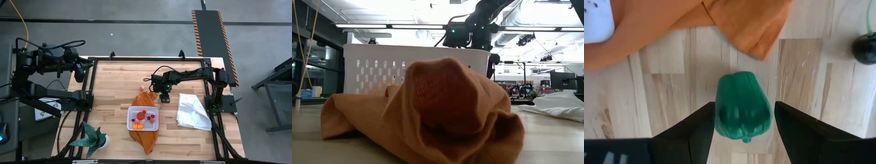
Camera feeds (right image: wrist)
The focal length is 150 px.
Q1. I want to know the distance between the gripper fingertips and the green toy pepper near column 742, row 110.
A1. 0.8 cm

